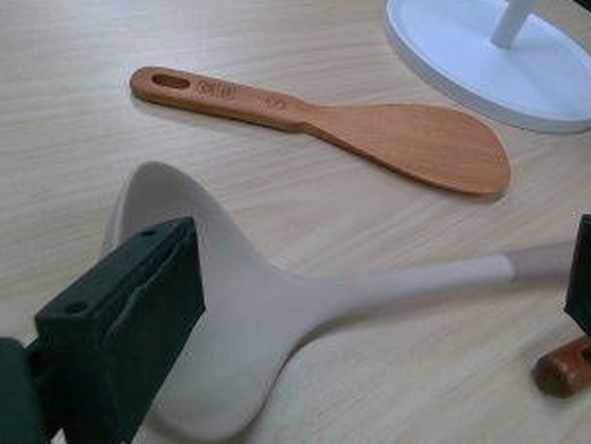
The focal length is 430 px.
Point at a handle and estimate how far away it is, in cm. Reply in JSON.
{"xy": [171, 87], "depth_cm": 23.4}
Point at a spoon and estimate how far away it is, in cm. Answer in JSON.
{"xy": [269, 305], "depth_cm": 16.9}
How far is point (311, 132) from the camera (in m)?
0.242
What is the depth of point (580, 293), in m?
0.091
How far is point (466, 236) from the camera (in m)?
0.225
